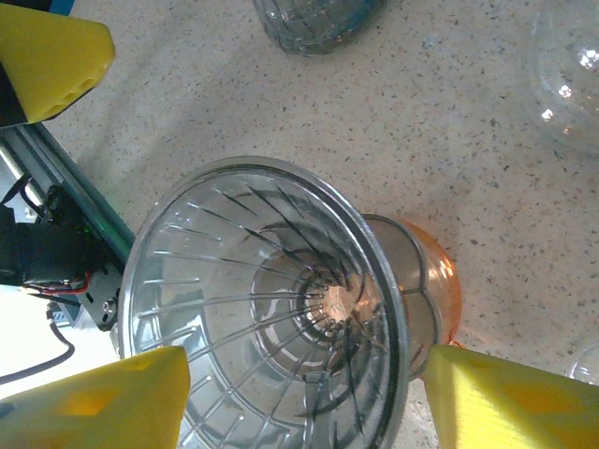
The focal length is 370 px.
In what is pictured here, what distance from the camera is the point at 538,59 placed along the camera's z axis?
0.701 feet

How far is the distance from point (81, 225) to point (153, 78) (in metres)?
0.185

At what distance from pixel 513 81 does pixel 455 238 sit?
101 mm

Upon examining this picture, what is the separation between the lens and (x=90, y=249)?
403 millimetres

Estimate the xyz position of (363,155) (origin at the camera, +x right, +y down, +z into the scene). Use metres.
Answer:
(0.045, -0.052, 0.265)

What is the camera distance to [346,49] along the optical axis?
27.6 centimetres

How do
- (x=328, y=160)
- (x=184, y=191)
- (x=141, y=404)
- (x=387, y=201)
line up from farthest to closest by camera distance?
(x=328, y=160), (x=387, y=201), (x=184, y=191), (x=141, y=404)

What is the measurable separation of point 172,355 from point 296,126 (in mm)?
239

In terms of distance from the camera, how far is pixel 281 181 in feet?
0.356

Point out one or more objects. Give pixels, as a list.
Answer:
- dripper (271, 310)

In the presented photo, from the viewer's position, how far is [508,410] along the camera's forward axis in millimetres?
60

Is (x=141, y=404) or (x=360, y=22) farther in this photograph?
(x=360, y=22)

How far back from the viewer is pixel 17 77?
0.182m

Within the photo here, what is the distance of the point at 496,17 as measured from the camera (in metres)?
0.226

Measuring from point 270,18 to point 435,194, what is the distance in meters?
0.168

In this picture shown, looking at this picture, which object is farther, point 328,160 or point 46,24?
point 328,160

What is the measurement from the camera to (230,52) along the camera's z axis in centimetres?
33.3

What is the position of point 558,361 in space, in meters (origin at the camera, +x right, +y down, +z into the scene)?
(0.143, 0.074, 0.201)
